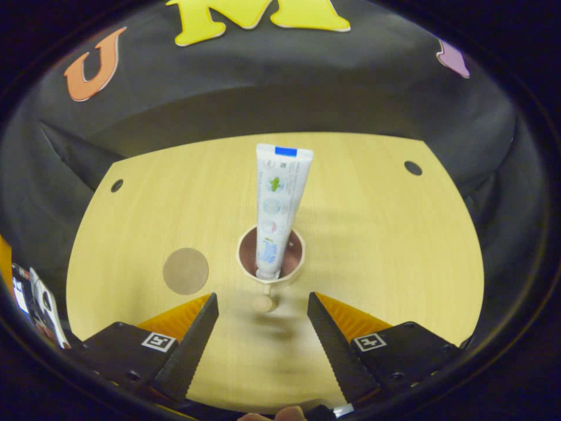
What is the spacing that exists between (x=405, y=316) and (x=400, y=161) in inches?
16.15

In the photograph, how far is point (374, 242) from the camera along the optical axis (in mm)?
301

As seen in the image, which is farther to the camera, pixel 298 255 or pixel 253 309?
pixel 253 309

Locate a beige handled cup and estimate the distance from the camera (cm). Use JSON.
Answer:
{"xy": [246, 259], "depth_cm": 20.6}

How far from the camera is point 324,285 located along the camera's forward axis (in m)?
0.27

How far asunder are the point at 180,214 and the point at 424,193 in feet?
1.81

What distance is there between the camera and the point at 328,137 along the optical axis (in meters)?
0.46

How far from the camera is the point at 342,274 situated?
27.5 centimetres

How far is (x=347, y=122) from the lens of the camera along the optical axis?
0.41 meters

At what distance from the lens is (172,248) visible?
0.30 metres

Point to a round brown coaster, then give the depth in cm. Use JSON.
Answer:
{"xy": [186, 271], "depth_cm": 27.8}

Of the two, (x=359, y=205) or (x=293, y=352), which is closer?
(x=293, y=352)

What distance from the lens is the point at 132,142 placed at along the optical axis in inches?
15.95

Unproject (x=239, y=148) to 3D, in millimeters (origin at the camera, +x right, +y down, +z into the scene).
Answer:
(-101, -176, 441)

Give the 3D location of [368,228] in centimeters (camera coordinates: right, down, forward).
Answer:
(16.1, 3.6, 31.6)

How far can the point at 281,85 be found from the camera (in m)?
0.32

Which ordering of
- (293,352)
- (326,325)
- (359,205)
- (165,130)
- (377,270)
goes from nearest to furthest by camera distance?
(326,325) → (293,352) → (377,270) → (359,205) → (165,130)

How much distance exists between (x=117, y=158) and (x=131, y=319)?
0.59 metres

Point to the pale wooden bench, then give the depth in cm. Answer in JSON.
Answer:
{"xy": [369, 246], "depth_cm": 29.8}

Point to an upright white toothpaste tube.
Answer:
(276,205)

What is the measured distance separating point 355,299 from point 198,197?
36.5cm
